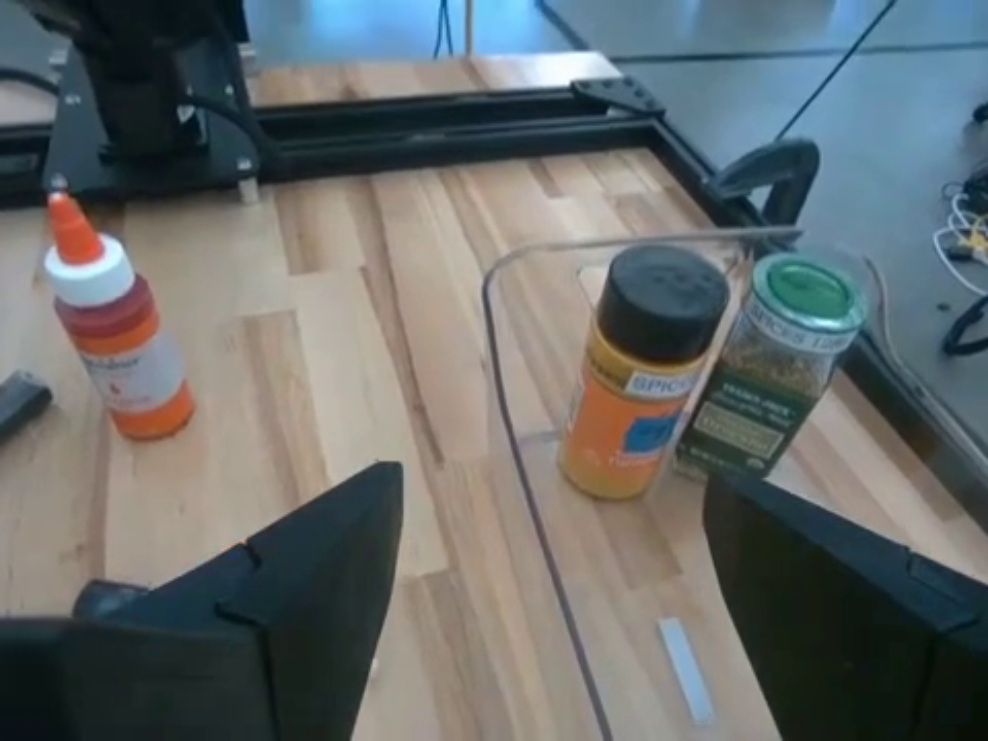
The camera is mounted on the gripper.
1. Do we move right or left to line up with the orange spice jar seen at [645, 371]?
Right
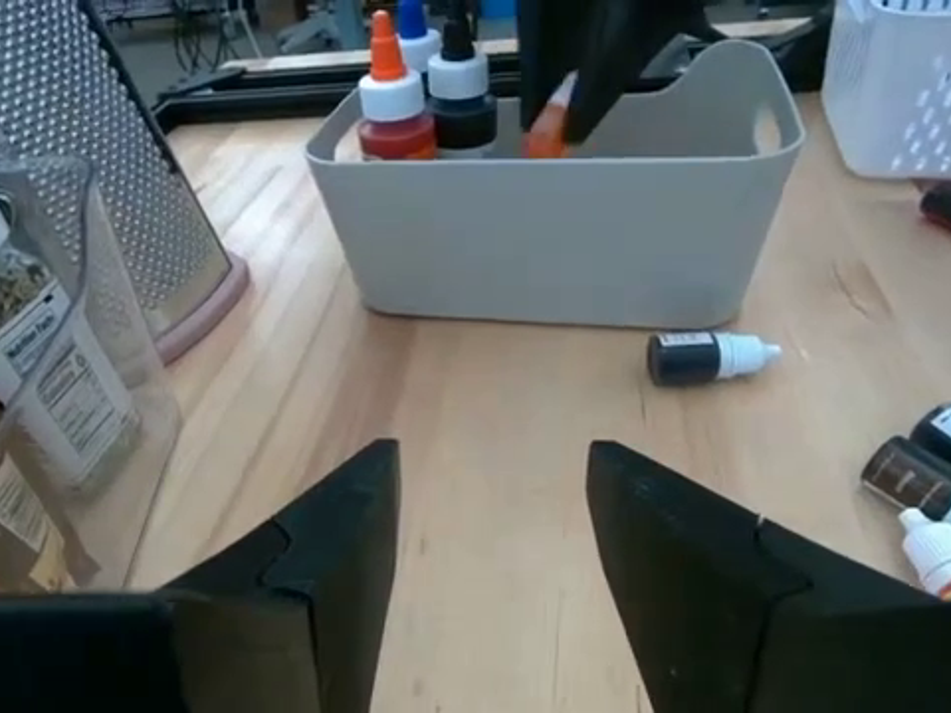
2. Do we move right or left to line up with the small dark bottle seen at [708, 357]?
Right
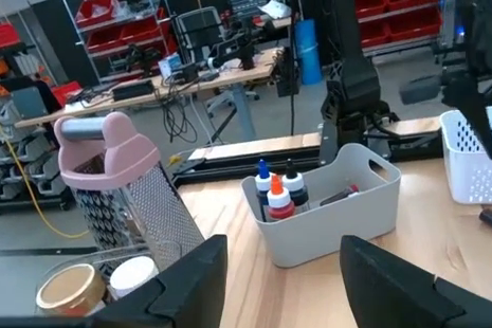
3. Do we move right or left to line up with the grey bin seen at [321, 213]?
Right
